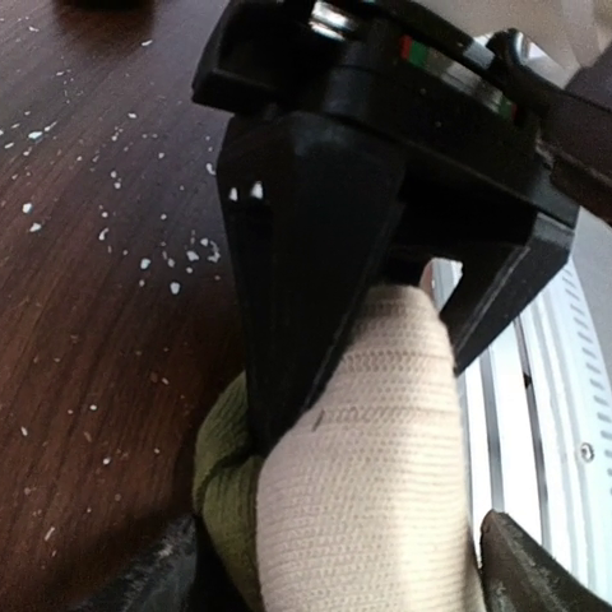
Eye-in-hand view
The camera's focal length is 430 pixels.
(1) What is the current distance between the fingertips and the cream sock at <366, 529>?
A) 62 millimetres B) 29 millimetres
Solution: B) 29 millimetres
